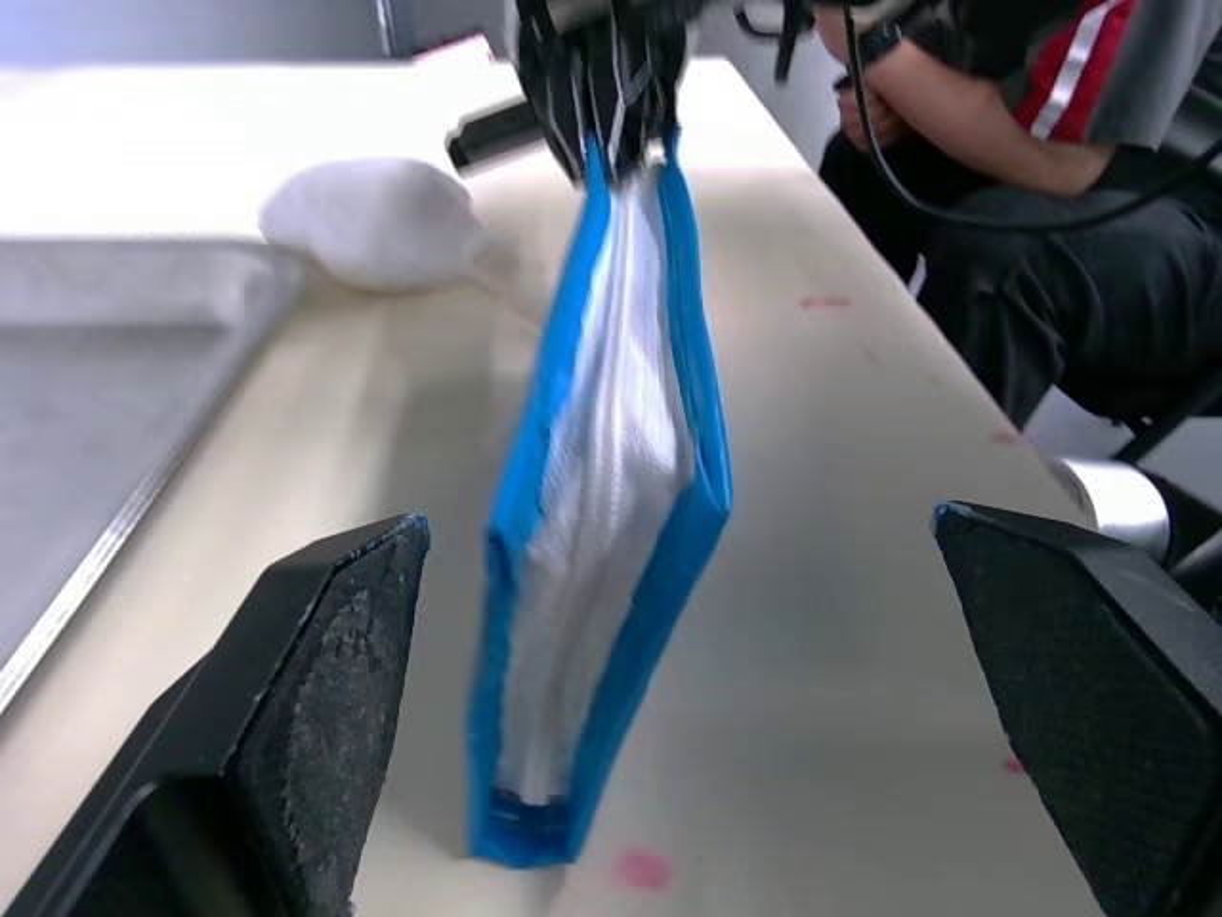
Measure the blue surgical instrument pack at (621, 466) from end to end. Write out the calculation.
Real span ≈ 14.3 cm
Opposite edges: (519, 867), (691, 197)
Apparent span = √((691 − 519)² + (867 − 197)²) = 692 px
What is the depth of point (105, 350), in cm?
28.6
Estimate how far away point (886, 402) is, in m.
0.24
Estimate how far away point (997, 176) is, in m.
0.85
